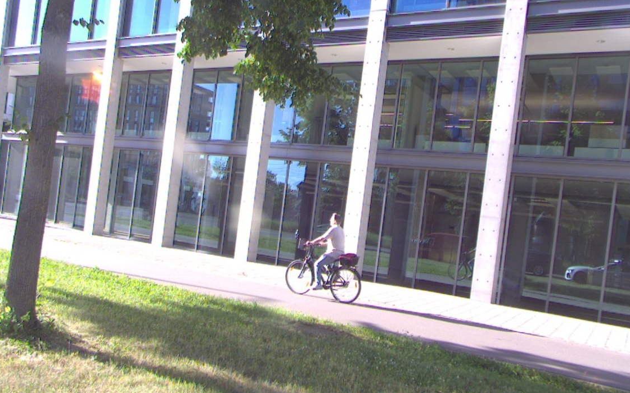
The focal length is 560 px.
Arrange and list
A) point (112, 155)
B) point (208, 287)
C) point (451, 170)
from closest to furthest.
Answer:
1. point (208, 287)
2. point (451, 170)
3. point (112, 155)

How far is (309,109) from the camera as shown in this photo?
7.11 m

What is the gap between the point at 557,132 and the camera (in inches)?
1000

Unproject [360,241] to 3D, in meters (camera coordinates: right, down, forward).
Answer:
(1.27, 1.23, 15.47)

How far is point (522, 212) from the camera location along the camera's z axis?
16637 millimetres

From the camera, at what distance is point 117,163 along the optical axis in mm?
26444

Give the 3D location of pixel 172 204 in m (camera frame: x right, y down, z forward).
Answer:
(-4.99, 0.27, 19.46)

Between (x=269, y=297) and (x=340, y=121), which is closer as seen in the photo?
(x=269, y=297)

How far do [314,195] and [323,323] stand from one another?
39.3 ft

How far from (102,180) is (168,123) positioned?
13.1 feet

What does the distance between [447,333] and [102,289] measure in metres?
5.66

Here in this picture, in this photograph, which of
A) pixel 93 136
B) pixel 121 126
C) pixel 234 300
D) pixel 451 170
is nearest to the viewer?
pixel 234 300

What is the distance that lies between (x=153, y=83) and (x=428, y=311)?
1833 centimetres

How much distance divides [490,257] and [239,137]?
1215 cm

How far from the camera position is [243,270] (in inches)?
594

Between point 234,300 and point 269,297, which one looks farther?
point 269,297

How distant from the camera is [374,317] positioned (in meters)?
9.86

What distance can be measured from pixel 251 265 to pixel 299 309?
22.5ft

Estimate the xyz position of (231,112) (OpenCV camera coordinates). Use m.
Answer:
(-3.25, -3.13, 21.78)

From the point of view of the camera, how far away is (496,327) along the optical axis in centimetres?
1030

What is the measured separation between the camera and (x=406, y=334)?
24.6ft

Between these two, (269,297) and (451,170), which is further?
(451,170)

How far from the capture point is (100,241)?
1903 centimetres
